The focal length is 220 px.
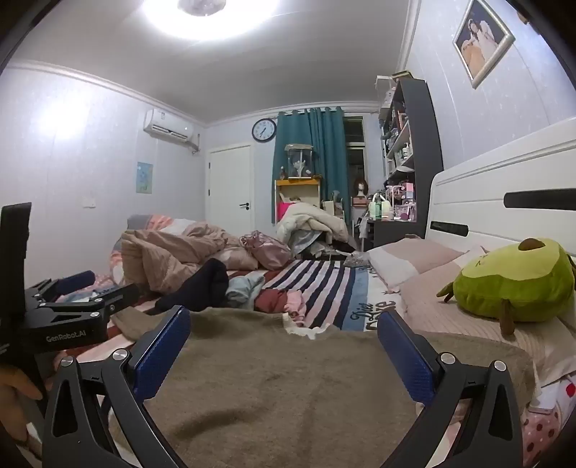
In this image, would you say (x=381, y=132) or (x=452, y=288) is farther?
(x=381, y=132)

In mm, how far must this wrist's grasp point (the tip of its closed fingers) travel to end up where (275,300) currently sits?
554

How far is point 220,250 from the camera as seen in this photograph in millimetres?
1269

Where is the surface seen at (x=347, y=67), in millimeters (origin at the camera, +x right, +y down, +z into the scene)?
(757, -2084, 1884)

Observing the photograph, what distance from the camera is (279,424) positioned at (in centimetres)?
24.3

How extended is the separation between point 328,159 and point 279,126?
3.085ft

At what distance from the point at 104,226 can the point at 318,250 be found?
2.36 meters

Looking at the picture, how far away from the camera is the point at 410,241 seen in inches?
49.65

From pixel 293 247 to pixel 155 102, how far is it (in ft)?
9.21

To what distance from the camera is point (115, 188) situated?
198.7 centimetres

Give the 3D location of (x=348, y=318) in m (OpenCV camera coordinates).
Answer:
(0.213, 0.233, 0.666)

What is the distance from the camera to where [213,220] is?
3706 mm

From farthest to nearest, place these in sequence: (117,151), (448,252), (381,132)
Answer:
(381,132), (117,151), (448,252)

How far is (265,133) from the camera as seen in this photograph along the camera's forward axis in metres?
3.25

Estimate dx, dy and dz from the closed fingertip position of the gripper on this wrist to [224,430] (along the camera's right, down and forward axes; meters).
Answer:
(-0.089, 0.243, 0.110)

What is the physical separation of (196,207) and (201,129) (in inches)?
56.99

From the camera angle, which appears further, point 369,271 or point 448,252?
point 369,271

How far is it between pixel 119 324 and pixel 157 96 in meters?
3.15

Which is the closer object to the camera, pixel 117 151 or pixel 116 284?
pixel 116 284

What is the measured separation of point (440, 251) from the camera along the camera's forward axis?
0.89 metres

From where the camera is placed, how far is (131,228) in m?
1.16

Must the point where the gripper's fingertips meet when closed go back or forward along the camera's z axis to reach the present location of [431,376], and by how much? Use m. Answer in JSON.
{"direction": "back", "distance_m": 0.071}

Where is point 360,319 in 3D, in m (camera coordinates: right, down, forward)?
(0.246, 0.235, 0.645)

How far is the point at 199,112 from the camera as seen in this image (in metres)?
2.98

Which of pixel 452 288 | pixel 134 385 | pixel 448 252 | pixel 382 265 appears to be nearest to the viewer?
pixel 134 385

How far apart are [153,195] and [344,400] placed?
3.10 m

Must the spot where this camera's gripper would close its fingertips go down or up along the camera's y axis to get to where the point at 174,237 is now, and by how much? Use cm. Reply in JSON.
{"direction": "up", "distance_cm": 7.4}
